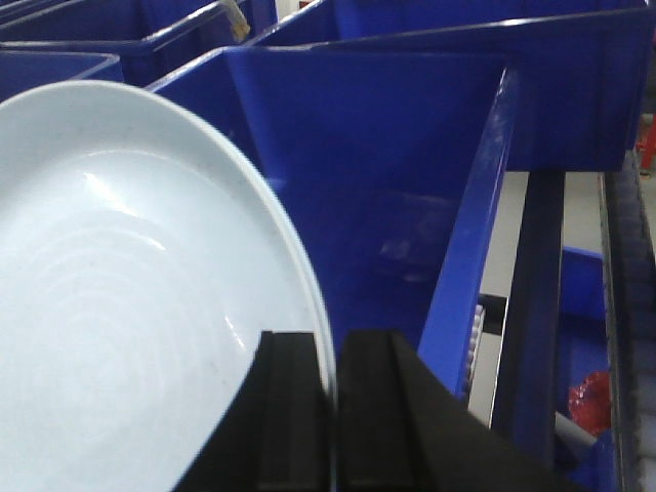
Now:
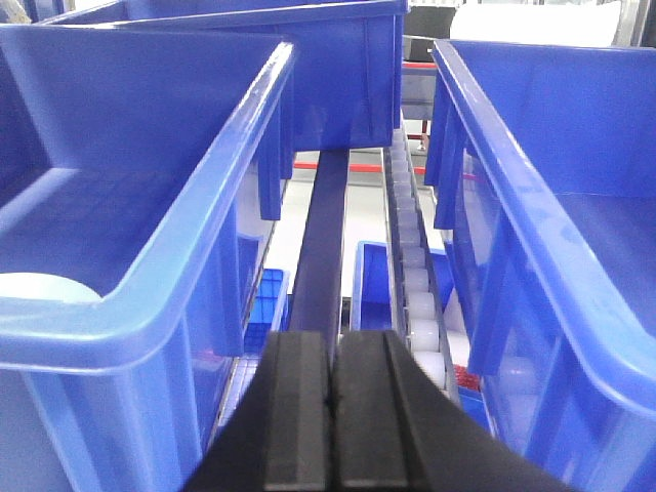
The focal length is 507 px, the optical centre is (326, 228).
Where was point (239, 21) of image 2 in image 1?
[458, 39]
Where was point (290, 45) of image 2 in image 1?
[516, 69]
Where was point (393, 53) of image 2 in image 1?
[636, 71]
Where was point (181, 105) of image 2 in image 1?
[388, 125]
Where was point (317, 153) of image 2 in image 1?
[525, 171]
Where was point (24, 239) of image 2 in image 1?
hidden
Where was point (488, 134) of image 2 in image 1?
out of view
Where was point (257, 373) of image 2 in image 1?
on the gripper
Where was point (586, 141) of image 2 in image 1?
out of view
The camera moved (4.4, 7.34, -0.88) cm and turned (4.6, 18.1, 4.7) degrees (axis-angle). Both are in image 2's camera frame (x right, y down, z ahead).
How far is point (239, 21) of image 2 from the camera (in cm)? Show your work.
Match in image 1: (458, 39)
Lens distortion: small
Without the rotation = (458, 39) rotated by (-4.6, -18.1, -4.7) degrees = (280, 85)
Shift in y = 85 - 21 = 64 px
Pixels from centre = 85 - 228 = -143 px
Depth = (focal length * move down - pixels from centre * move ahead) / shift = (507 * 7.34 - (-143) * (-0.88)) / 64 = (3721.38 - 125.84) / 64 = 3595.54 / 64 = 56.2 cm
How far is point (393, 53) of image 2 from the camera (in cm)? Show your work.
Match in image 1: (636, 71)
Lens distortion: small
Without the rotation = (636, 71) rotated by (-4.6, -18.1, -4.7) degrees = (433, 115)
Shift in y = 115 - 53 = 62 px
Pixels from centre = 115 - 228 = -113 px
Depth = (focal length * move down - pixels from centre * move ahead) / shift = (507 * 7.34 - (-113) * (-0.88)) / 62 = (3721.38 - 99.44) / 62 = 3621.94 / 62 = 58.4 cm
